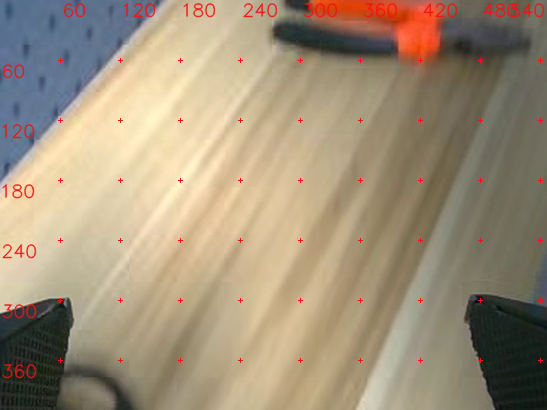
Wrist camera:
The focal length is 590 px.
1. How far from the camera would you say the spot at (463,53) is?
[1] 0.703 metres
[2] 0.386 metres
2
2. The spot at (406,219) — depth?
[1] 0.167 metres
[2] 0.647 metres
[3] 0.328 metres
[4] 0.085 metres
3
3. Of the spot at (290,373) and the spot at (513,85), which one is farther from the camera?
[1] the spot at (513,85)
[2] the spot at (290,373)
1
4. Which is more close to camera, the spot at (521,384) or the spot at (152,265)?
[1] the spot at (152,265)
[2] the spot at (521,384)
2
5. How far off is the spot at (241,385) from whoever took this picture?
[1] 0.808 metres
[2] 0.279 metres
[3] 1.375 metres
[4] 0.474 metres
2
